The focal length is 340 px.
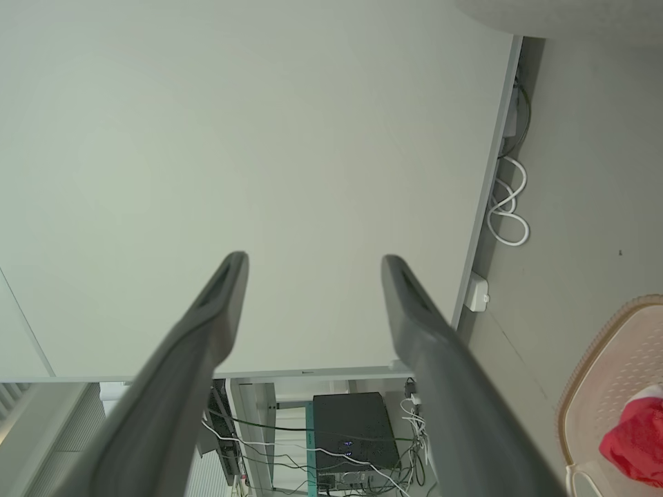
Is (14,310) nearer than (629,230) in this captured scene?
No

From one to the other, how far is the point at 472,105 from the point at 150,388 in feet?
2.49

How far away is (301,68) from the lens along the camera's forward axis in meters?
0.61

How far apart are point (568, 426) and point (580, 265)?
28.7cm

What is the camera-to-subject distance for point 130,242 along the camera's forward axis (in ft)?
2.44

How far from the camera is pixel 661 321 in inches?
13.87

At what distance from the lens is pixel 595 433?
445 millimetres

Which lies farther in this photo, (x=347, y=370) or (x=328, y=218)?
(x=347, y=370)

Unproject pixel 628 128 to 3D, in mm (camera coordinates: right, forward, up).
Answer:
(439, 494, 177)

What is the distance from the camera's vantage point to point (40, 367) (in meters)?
0.89

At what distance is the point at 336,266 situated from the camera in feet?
2.74

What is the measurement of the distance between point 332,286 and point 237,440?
0.77 m

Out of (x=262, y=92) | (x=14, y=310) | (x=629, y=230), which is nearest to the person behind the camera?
(x=629, y=230)

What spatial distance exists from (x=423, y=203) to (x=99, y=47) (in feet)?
2.29

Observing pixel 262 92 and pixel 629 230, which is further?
pixel 262 92

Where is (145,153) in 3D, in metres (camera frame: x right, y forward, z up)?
(-0.373, 0.655, 0.190)

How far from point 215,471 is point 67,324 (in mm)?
843

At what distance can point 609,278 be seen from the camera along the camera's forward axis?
544 mm

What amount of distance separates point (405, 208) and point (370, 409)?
5.931ft

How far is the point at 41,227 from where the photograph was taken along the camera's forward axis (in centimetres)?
70.1

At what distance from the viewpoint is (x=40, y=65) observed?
0.56 metres

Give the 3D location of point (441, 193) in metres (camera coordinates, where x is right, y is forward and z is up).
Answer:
(0.246, 0.766, 0.124)

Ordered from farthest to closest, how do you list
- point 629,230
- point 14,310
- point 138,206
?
point 14,310, point 138,206, point 629,230
